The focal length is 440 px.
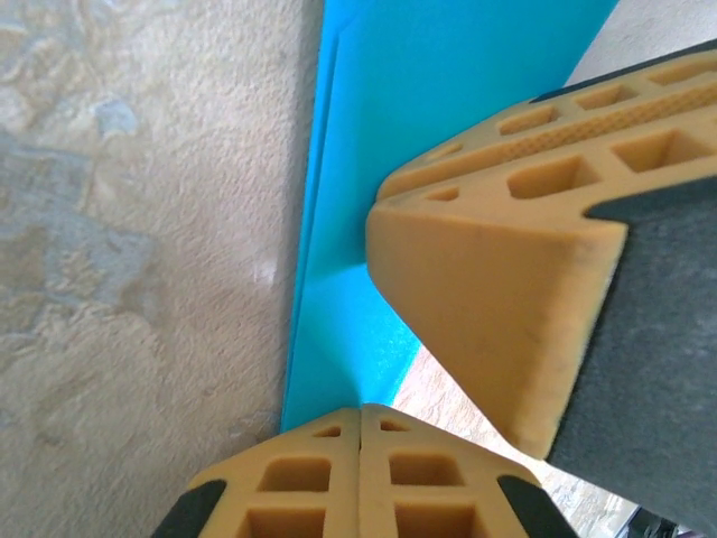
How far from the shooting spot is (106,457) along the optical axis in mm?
64

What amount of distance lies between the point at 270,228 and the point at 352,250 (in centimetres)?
1.6

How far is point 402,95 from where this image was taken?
0.074m

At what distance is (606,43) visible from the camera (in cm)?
10.7

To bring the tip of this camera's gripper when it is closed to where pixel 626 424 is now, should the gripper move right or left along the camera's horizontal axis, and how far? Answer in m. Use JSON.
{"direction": "right", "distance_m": 0.031}

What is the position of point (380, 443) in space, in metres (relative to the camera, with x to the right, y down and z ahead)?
(0.004, 0.030, 0.074)

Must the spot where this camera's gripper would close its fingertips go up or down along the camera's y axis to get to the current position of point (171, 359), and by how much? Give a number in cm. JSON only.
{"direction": "up", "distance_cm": 2.0}

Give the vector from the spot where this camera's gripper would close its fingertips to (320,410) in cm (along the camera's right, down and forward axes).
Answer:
(-0.7, -0.6, -0.8)

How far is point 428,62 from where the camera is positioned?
0.075m

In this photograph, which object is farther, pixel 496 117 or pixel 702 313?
pixel 496 117

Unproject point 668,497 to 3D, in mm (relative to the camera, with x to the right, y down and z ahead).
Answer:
(40, 29, 55)

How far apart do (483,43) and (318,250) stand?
4.9cm

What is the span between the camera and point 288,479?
7.3 centimetres

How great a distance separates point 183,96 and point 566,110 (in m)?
0.060

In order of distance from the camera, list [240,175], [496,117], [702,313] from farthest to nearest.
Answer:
[496,117], [240,175], [702,313]

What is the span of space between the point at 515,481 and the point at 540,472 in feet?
0.433

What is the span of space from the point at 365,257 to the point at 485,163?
2.6 centimetres

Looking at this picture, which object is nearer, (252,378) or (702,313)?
(702,313)

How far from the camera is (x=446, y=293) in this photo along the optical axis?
5.9cm

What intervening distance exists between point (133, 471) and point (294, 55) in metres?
0.067

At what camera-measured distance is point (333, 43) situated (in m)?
0.064

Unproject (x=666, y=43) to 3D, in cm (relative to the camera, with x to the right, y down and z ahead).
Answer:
(9.0, -6.4, 12.4)

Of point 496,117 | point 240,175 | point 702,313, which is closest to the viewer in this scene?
point 702,313

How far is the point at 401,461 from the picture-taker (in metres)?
0.072

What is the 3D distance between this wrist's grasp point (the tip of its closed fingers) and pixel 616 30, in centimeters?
11.4

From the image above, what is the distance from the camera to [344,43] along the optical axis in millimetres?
65

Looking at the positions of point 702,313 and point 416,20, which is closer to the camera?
point 702,313
